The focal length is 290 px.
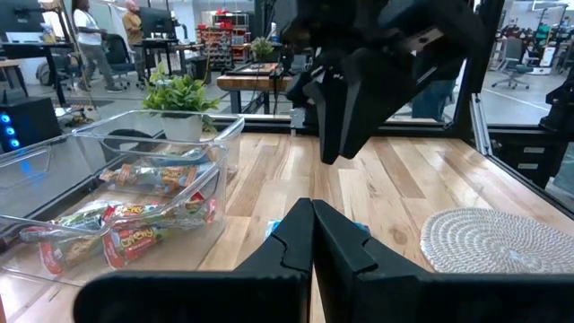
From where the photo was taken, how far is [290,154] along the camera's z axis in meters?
0.626

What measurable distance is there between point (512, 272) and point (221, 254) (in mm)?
321

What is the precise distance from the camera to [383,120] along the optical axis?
227 millimetres

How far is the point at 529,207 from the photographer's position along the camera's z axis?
43.1 centimetres

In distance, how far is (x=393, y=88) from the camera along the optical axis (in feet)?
0.734

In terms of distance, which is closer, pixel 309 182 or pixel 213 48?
pixel 309 182

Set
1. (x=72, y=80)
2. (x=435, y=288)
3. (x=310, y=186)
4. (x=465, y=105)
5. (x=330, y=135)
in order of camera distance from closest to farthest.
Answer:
(x=435, y=288)
(x=330, y=135)
(x=310, y=186)
(x=465, y=105)
(x=72, y=80)

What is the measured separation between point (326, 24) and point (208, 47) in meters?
4.785

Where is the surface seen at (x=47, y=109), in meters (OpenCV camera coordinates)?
(-2.473, -0.566, 2.943)

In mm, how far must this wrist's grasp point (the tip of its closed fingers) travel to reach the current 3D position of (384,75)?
152

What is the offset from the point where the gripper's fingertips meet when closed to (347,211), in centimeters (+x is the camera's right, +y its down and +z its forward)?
(7.5, 4.9, 31.4)

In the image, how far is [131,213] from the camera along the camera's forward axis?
33.4 centimetres

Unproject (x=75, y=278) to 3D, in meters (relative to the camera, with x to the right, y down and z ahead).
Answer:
(-0.227, 0.121, 0.305)

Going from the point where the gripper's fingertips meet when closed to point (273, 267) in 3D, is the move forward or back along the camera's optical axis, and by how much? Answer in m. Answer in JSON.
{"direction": "back", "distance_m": 0.051}

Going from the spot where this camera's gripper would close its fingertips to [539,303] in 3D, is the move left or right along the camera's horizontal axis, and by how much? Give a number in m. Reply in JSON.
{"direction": "right", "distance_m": 0.021}

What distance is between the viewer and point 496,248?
1.122ft

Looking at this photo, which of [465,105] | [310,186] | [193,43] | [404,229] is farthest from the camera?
[193,43]

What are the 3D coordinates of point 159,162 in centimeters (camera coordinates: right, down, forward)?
(-21.9, -0.2, 48.7)

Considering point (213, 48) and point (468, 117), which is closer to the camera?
point (468, 117)

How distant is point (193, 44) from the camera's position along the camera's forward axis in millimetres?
4520

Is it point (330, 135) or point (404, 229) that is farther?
point (404, 229)

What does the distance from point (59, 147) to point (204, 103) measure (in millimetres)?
293

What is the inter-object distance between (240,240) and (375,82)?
0.248m

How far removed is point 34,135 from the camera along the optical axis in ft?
9.250

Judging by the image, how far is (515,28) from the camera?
151.97 inches

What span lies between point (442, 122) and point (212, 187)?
0.666m

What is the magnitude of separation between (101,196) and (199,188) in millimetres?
228
